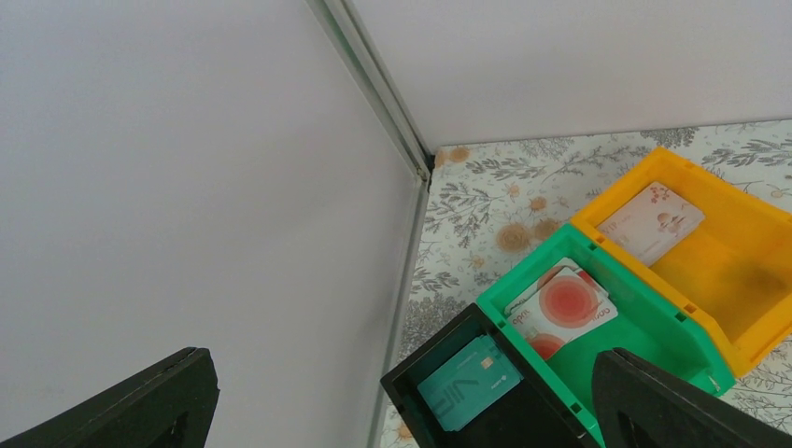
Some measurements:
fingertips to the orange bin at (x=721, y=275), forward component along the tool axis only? 265 mm.
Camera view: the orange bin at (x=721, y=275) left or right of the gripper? Right.
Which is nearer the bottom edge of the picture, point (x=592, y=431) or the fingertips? Point (x=592, y=431).
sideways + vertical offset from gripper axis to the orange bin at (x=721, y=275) Right 311 mm; down 140 mm.
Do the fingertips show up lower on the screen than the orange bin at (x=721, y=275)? Yes.
